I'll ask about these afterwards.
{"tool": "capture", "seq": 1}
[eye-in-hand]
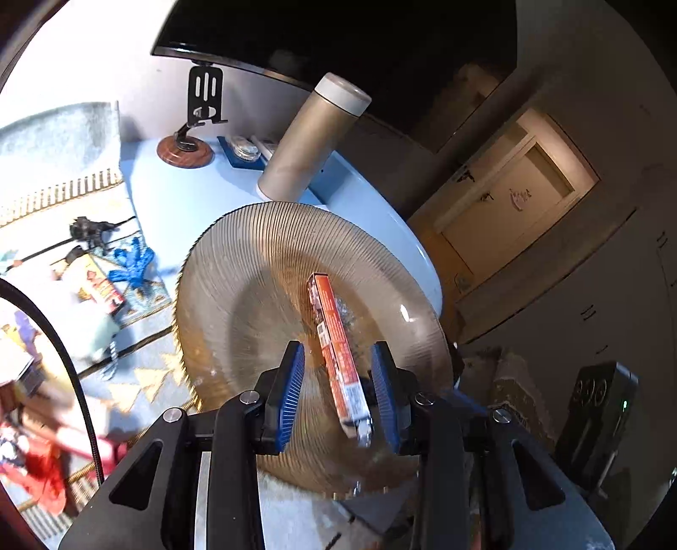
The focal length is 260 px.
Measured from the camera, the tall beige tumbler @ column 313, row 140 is twenty-nine centimetres away.
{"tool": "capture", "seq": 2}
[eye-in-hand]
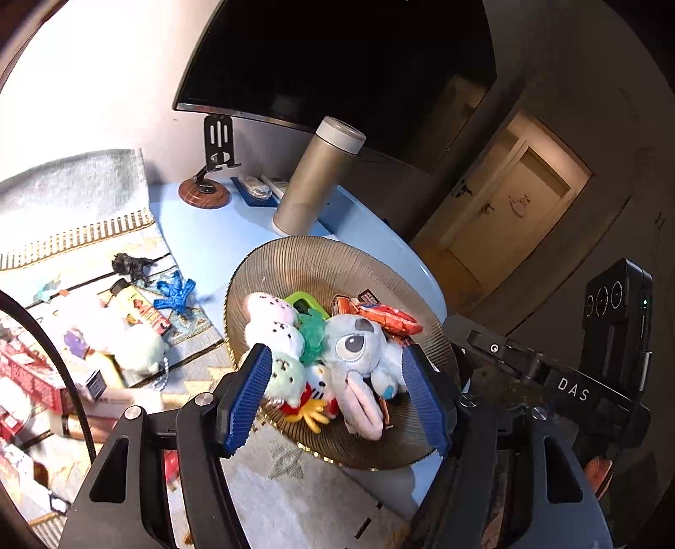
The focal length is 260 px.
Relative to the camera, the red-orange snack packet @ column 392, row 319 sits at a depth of twenty-eight centimetres.
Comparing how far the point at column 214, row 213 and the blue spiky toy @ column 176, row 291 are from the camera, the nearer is the blue spiky toy @ column 176, row 291.
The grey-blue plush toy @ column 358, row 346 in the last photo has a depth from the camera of twenty-three centimetres.
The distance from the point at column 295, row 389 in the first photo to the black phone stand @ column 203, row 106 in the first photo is thirty-seven centimetres.
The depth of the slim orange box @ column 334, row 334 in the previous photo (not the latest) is twenty-five centimetres.
